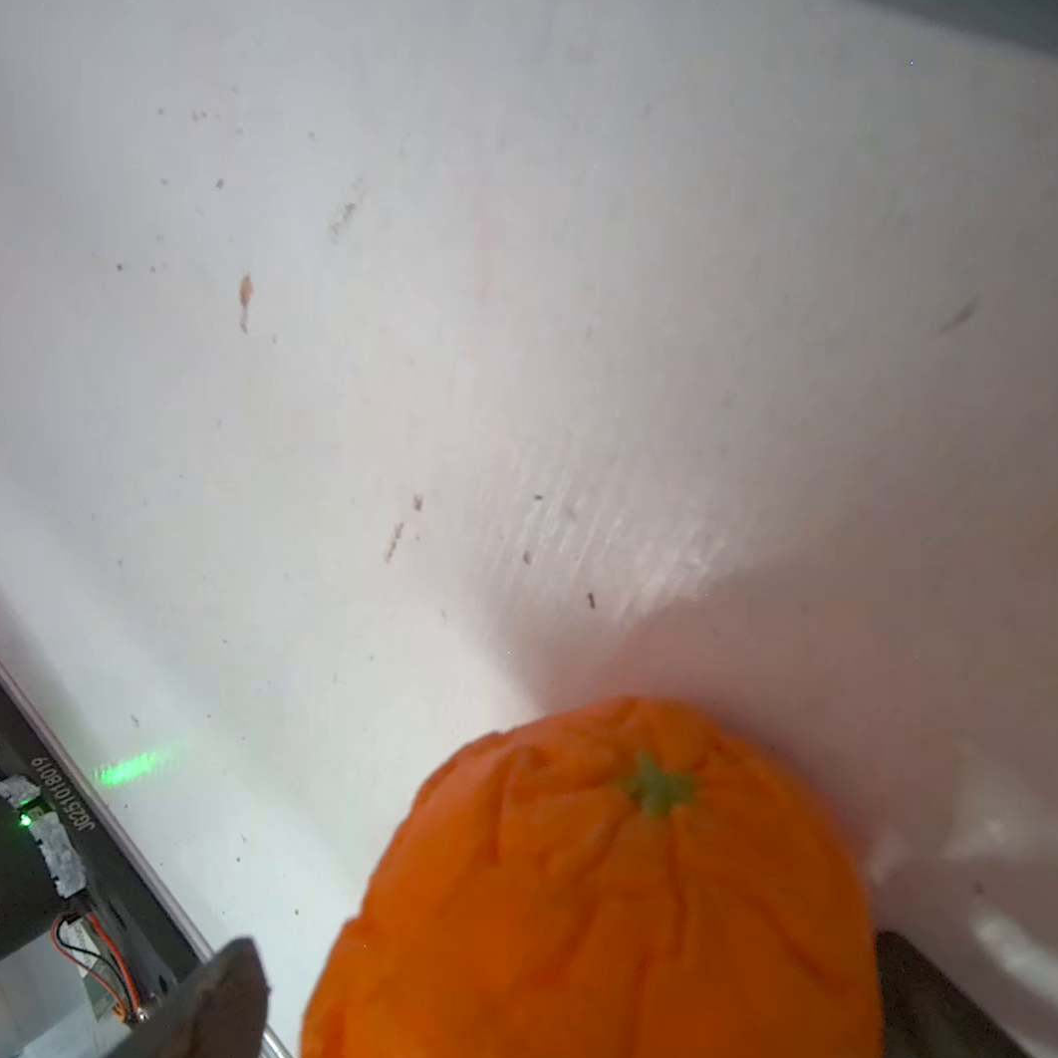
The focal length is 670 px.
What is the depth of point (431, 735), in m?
0.143
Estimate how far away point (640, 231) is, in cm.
8.8
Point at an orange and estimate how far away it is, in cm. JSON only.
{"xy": [597, 958], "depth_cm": 6.4}
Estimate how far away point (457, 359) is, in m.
0.110
